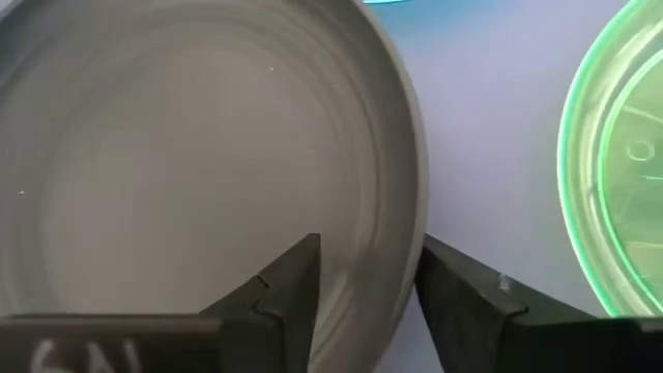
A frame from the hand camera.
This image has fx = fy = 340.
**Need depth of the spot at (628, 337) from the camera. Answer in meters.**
0.037 meters.

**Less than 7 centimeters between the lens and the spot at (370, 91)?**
No.

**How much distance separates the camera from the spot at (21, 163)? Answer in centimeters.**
13.0 centimeters.

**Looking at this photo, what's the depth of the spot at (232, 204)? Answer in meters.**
0.118 meters.

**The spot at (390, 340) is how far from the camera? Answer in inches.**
3.8 inches.

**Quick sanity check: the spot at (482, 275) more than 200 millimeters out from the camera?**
No.

